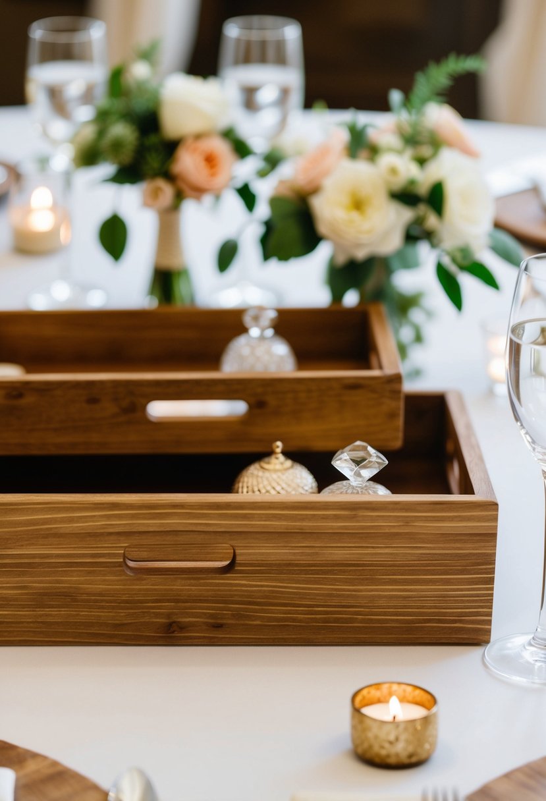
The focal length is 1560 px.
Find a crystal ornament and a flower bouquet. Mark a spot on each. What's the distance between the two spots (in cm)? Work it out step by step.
Crystal ornament: at (259, 346), depth: about 102.6 cm
Flower bouquet: at (393, 201), depth: about 110.0 cm
Difference in the image plane: about 14.1 cm
Depth difference = 110.0 - 102.6 = 7.4 cm
Distance = sqrt(difference in the image plane^2 + depth difference^2) = sqrt(14.1^2 + 7.4^2) = 15.9 cm
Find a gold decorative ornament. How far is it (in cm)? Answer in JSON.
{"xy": [275, 477], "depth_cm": 89.0}
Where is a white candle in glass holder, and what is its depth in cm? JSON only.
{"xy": [39, 223], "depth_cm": 136.8}
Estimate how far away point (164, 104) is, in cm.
118.4
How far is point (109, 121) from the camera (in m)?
1.203
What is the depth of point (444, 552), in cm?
83.2
